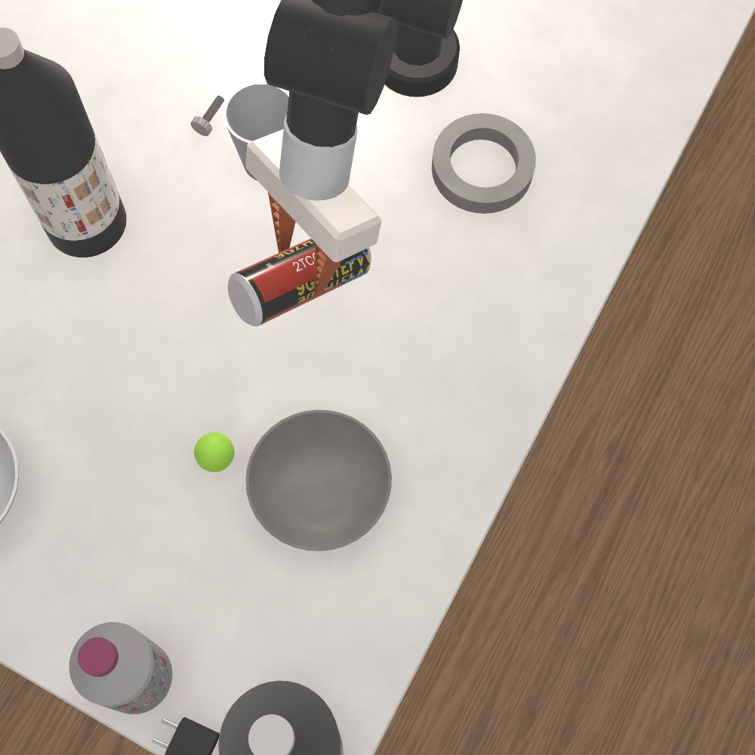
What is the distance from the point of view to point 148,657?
0.941m

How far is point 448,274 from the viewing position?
1204 millimetres

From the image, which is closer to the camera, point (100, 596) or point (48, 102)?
point (48, 102)

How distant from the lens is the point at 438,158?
1226 mm

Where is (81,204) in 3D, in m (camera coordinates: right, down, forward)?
(-0.295, -0.173, 1.107)

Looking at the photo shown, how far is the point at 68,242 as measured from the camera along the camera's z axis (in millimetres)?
1173

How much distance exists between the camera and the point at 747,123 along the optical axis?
2.069 m

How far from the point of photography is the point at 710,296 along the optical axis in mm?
1944

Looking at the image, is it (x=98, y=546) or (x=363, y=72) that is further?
(x=98, y=546)

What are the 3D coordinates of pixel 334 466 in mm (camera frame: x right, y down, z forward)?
(-43, 90, 1122)

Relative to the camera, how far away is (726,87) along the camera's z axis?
209.7cm

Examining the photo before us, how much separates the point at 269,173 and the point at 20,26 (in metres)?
0.533

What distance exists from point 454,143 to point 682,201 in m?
0.902

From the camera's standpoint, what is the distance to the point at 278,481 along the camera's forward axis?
1114mm

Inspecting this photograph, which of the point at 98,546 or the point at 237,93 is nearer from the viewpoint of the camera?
the point at 98,546

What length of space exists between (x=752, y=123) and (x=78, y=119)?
57.18 inches

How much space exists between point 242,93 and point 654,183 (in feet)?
1.529
